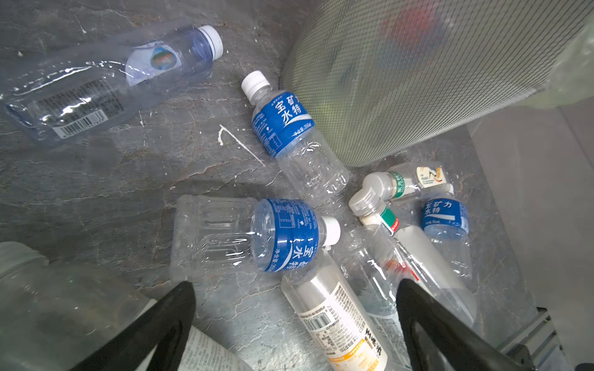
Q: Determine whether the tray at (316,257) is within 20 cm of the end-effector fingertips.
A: not in frame
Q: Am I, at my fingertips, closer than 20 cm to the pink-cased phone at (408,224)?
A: not in frame
